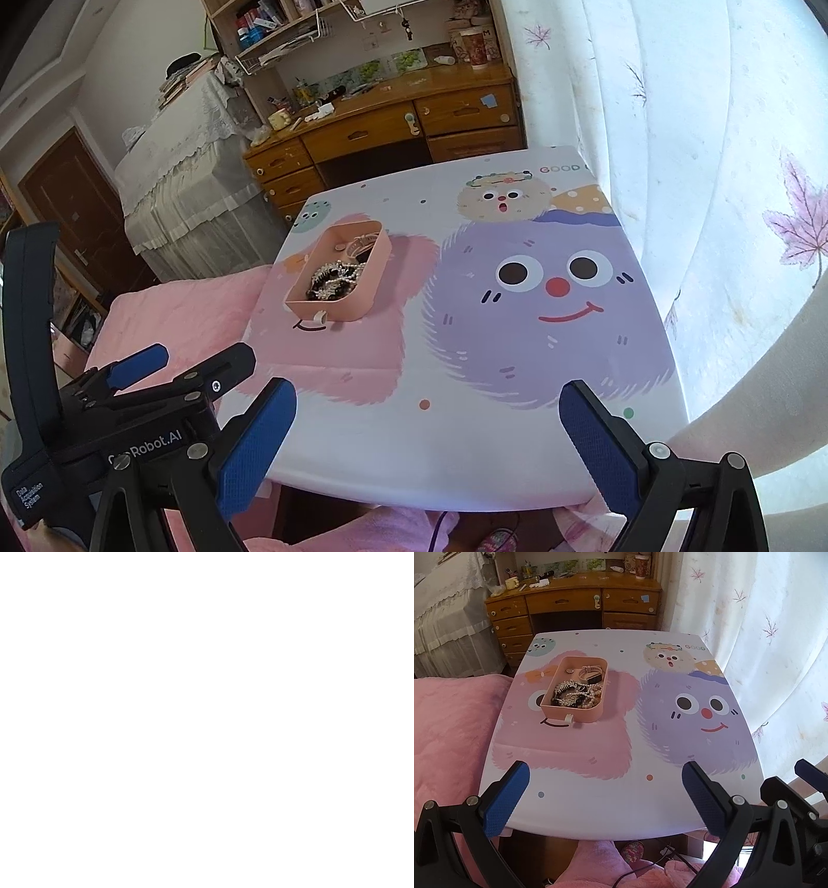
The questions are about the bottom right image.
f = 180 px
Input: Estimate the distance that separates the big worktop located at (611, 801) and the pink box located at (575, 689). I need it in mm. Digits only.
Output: 277
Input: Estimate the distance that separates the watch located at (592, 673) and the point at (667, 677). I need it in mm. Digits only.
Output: 217
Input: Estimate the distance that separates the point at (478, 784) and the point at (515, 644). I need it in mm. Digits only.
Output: 1133
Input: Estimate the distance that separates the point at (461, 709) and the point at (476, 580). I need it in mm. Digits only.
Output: 1072
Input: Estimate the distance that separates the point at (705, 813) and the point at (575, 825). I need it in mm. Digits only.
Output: 284
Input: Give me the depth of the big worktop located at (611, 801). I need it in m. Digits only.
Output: 0.318
